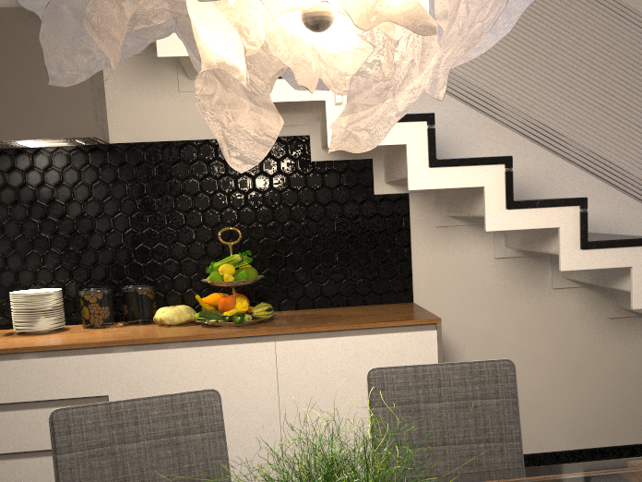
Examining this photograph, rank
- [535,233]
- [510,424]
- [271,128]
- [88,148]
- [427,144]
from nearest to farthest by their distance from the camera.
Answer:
[271,128], [510,424], [427,144], [535,233], [88,148]

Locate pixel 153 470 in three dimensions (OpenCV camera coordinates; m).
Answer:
(-0.43, 0.58, 2.06)

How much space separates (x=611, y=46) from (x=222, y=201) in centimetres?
183

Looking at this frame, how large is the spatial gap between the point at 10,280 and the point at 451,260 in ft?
6.84

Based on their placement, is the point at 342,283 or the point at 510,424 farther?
the point at 342,283

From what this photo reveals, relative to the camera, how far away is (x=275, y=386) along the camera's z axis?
11.0 ft

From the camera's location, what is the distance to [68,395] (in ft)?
10.8

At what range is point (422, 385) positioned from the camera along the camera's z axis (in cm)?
229

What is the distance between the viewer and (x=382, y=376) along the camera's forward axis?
2.28 metres

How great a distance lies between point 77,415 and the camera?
2028 mm

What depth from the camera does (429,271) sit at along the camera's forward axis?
401 cm

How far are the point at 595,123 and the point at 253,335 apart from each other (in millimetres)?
1569

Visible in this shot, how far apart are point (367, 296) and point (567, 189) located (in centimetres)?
113

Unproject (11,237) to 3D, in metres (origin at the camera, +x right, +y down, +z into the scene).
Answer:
(-1.42, -0.01, 3.83)

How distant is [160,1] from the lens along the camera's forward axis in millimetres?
1474

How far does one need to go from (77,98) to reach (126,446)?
1.89 m

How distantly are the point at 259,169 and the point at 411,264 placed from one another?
0.86 m

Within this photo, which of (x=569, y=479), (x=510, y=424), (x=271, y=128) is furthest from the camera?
(x=510, y=424)

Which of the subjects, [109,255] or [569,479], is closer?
[569,479]

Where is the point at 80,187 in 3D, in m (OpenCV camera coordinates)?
(-1.10, -0.24, 3.85)

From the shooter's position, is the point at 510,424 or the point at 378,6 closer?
the point at 378,6

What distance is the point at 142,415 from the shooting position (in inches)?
81.8

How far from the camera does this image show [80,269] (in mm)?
3859
